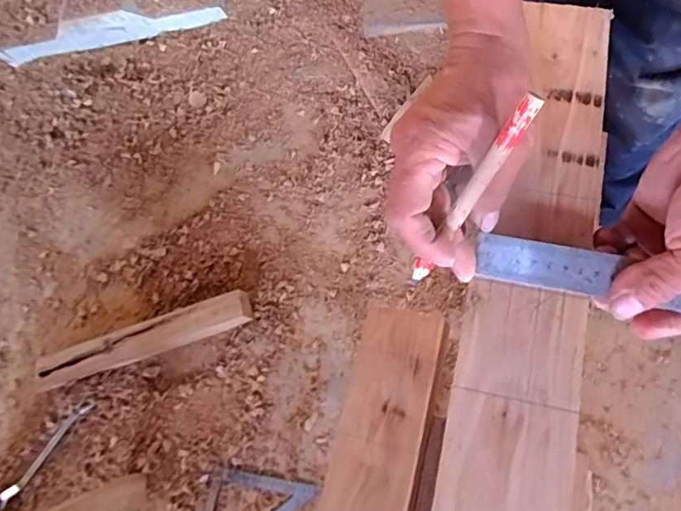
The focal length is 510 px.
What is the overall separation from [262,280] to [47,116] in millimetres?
750

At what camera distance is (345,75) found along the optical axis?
49.69 inches

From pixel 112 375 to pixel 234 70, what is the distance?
762 millimetres

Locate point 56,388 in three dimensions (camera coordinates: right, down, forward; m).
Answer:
(-0.554, 0.253, 1.194)

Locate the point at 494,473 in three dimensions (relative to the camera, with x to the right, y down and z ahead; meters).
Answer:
(0.090, 0.123, 0.300)

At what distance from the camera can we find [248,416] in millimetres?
1110

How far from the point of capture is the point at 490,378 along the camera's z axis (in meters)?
0.312

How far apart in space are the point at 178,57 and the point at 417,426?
121.6cm

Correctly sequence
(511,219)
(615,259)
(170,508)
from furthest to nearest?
(170,508), (511,219), (615,259)

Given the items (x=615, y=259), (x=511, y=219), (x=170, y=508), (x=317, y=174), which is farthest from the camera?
(x=317, y=174)

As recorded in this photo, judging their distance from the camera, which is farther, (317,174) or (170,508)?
(317,174)

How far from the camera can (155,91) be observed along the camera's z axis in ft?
4.489

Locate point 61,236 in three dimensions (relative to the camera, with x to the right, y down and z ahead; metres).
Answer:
(-0.635, -0.059, 1.333)

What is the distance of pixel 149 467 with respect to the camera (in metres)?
1.130

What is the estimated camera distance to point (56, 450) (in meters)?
1.178

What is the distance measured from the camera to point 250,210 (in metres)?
1.249

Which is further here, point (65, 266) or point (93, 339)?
point (65, 266)

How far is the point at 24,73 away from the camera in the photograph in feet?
4.775

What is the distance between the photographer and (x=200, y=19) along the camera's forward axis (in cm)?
133.9

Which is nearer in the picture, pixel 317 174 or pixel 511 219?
pixel 511 219

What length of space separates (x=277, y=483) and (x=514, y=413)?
0.863 m

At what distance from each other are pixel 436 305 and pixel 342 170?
38.9 centimetres

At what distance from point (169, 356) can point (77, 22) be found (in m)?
0.849
